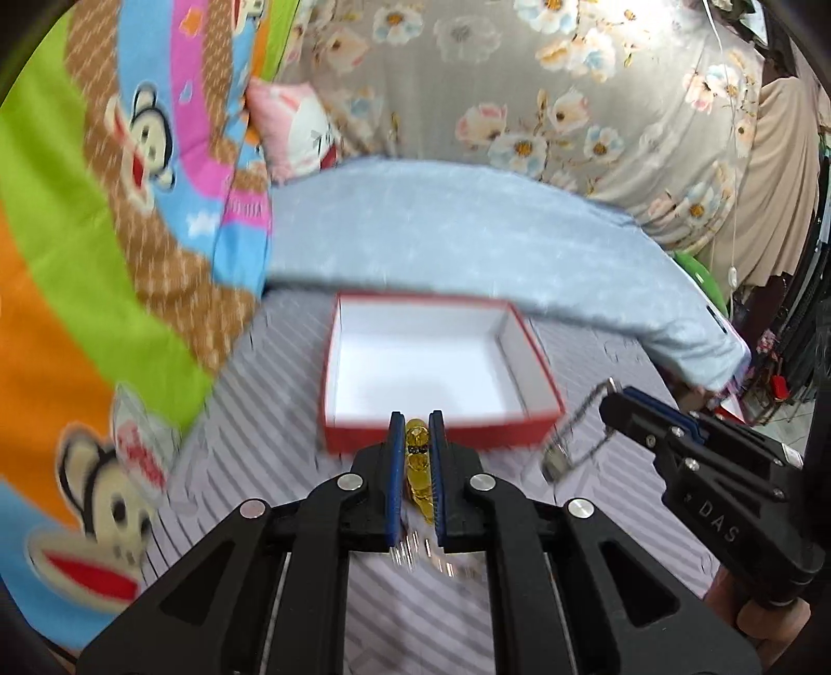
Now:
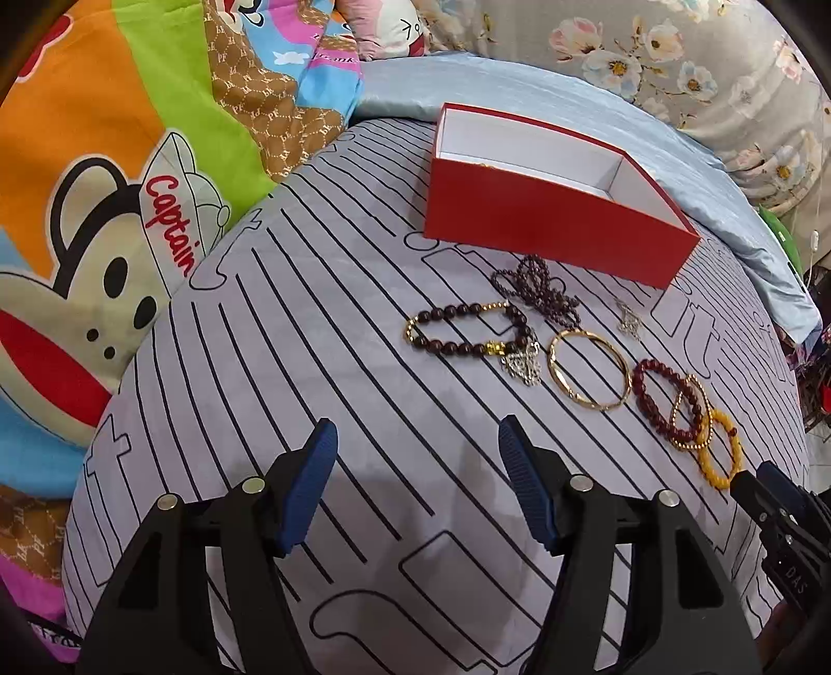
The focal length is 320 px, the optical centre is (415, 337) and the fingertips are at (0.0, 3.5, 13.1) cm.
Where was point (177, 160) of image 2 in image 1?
[131, 405]
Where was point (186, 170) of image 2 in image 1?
[139, 410]
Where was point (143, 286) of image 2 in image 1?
[137, 508]
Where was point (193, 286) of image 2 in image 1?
[171, 500]
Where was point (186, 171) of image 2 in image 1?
[140, 411]
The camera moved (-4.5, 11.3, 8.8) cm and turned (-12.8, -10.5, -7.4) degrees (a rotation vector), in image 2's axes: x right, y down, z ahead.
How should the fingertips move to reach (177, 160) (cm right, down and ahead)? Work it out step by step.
Match in image 1: (131, 405)
Lens distortion: too large to triangulate
Depth by eye ≈ 15.7 cm
Right of the camera ≈ -17.3 cm
Down from the camera ≈ -12.9 cm
From the fingertips = (right, down, depth) − fingertips = (-17.3, -12.9, 15.7) − (0.0, 3.5, 13.1) = (-17.3, -16.4, 2.6) cm
Is that point where the fingertips would close? no
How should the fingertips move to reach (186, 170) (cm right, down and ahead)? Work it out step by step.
Match in image 1: (139, 410)
Lens distortion: too large to triangulate
Depth by eye ≈ 16.8 cm
Right of the camera ≈ -17.0 cm
Down from the camera ≈ -12.5 cm
From the fingertips = (right, down, depth) − fingertips = (-17.0, -12.5, 16.8) − (0.0, 3.5, 13.1) = (-17.0, -16.0, 3.7) cm
Is that point where the fingertips would close? no
